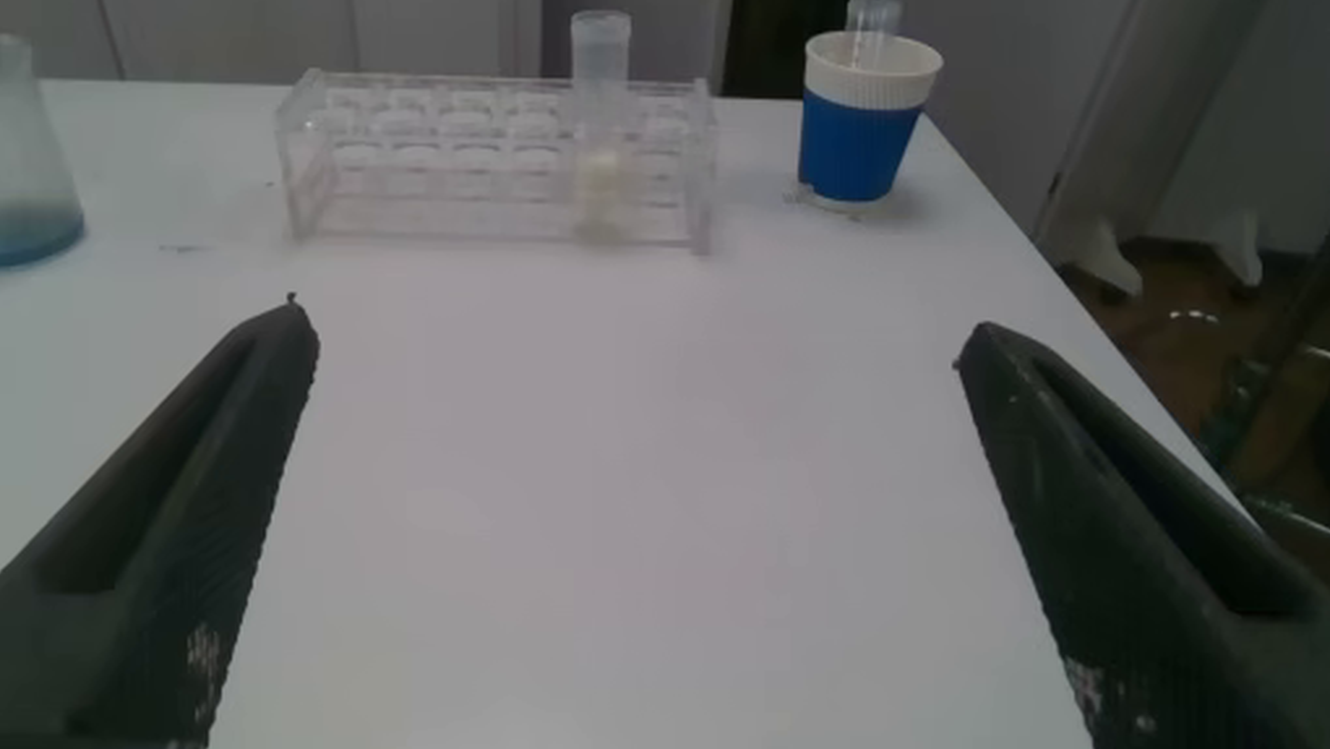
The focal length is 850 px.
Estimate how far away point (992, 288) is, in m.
0.462
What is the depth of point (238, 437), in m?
0.096
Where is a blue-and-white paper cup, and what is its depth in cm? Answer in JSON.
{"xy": [867, 100], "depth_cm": 48.0}
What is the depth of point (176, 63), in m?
1.383
